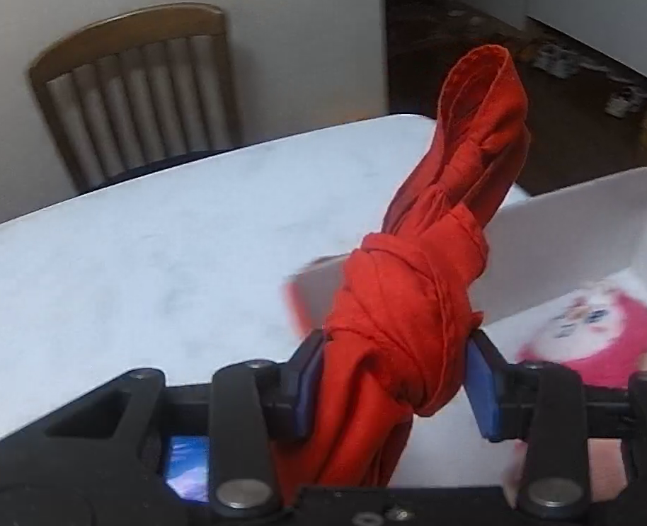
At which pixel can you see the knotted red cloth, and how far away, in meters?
(413,301), 0.136 meters

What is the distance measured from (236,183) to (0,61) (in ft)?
2.79

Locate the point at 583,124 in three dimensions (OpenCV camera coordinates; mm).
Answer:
(1018, -542, 1851)

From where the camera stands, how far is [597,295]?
0.981 ft

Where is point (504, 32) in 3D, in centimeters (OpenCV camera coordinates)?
(90.9, -118.7, 241.8)

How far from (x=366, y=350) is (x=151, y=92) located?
1.11 m

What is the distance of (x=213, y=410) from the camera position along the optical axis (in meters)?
0.09

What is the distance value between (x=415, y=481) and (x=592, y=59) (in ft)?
7.99

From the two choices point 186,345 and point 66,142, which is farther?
point 66,142

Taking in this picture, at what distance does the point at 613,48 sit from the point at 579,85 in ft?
0.84

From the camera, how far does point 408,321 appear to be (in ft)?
0.44

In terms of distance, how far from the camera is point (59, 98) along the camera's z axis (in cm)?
102.8

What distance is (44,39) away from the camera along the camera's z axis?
97.7 cm

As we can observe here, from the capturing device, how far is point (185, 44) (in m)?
1.04

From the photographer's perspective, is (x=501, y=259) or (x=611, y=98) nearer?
(x=501, y=259)

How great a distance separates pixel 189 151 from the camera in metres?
1.19

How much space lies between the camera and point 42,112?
3.220ft

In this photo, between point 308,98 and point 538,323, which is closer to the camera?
point 538,323
